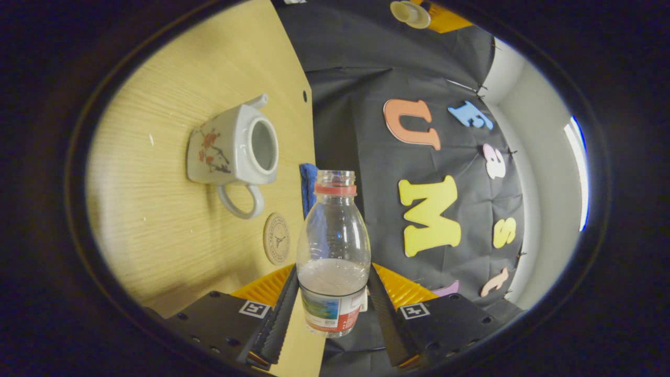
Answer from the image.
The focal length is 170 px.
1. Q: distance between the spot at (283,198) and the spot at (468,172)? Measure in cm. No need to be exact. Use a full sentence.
A straight line from the spot at (283,198) to the spot at (468,172) would be 92 centimeters long.
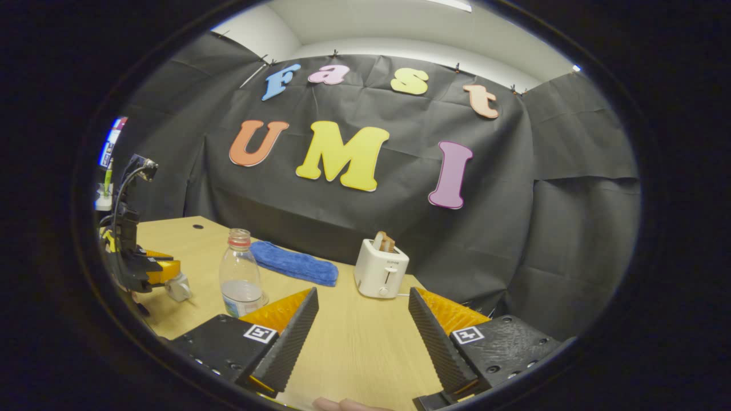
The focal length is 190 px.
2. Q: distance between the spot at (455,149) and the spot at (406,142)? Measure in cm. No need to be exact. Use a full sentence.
A straight line from the spot at (455,149) to the spot at (406,142) would be 21 centimeters long.
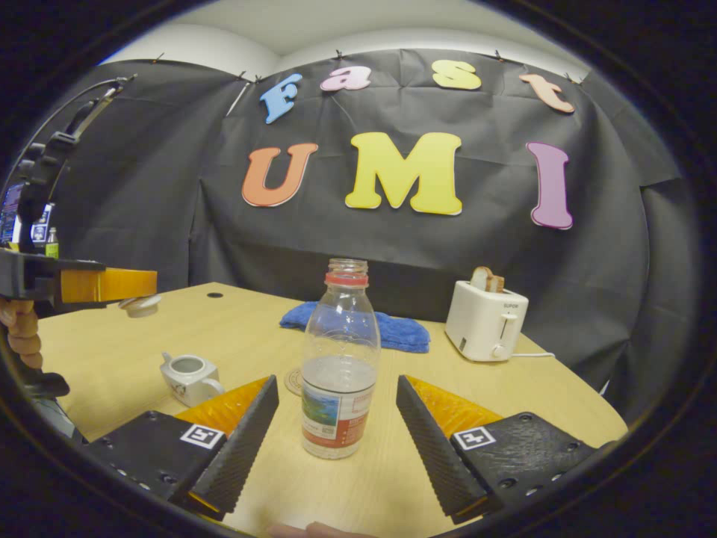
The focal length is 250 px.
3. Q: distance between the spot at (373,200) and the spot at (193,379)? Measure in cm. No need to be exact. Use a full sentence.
A straight line from the spot at (373,200) to the spot at (193,379) would be 69 centimeters long.
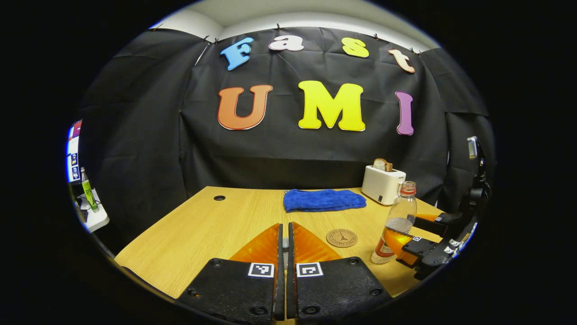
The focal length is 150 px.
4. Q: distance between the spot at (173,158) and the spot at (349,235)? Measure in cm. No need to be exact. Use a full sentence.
A straight line from the spot at (173,158) to the spot at (349,235) would be 90 centimeters long.
